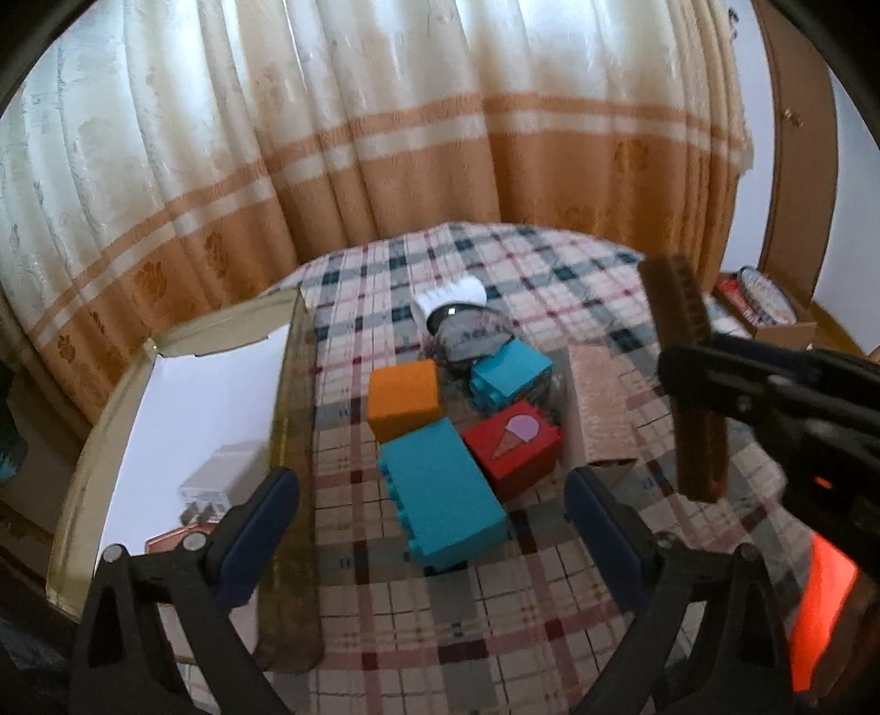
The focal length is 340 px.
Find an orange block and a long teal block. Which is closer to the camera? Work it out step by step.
Orange block: at (405, 399), depth ≈ 17.6 cm
Long teal block: at (441, 497), depth ≈ 14.1 cm
Depths: 14.1 < 17.6
Answer: long teal block
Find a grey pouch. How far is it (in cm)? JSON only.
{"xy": [472, 335], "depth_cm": 19.4}
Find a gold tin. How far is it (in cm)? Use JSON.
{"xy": [291, 440], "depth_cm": 17.6}
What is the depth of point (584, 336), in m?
0.239
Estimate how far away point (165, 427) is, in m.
0.226
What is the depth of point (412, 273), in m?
0.360
